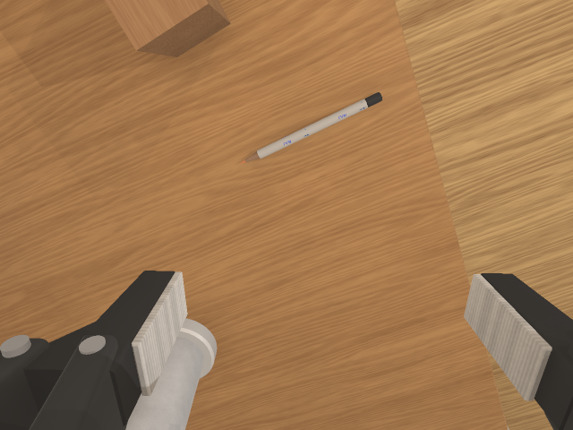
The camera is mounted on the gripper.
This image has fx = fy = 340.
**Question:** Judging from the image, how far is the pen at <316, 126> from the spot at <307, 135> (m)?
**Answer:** Around 0.012 metres, point to point.

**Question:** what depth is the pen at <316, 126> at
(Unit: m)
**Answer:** I'd say 0.324 metres.

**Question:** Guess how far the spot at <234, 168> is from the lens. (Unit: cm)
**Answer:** Roughly 34.9 centimetres from the viewpoint.

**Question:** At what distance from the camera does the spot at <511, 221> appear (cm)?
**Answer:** Estimated at 103.8 centimetres.

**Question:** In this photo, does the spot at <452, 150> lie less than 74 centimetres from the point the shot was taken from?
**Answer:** No.

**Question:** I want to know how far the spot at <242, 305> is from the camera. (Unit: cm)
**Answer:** Depth: 41.3 centimetres.

